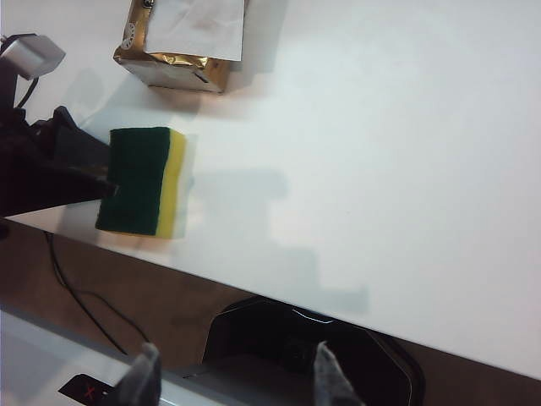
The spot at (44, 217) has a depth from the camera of 44.6 centimeters.
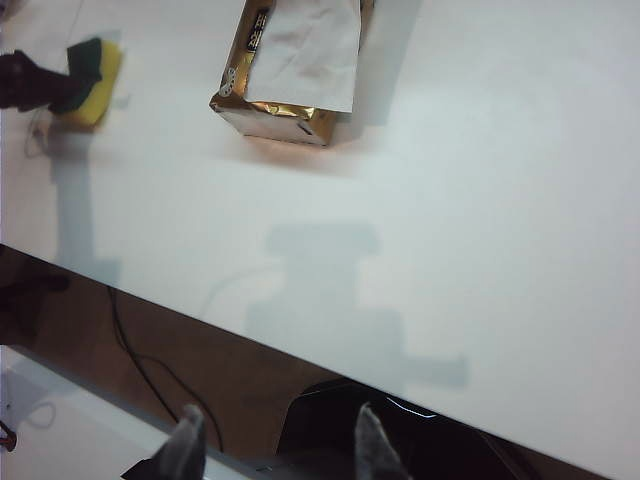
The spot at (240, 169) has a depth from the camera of 43.3 centimeters.
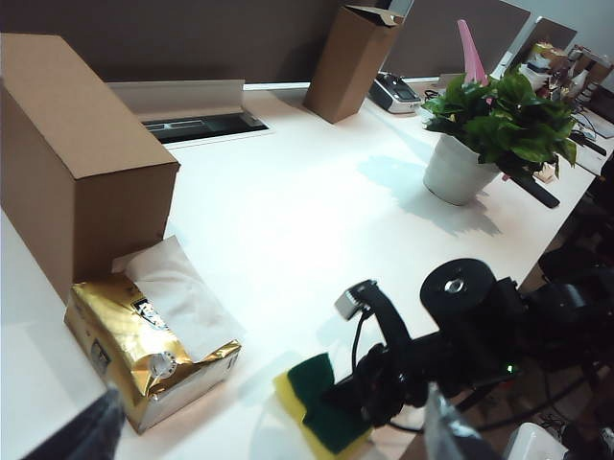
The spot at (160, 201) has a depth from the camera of 41.3 centimeters.
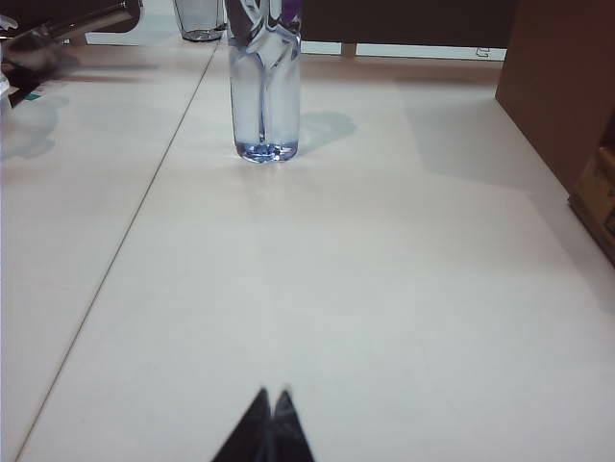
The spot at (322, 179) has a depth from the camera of 39.6 centimeters.
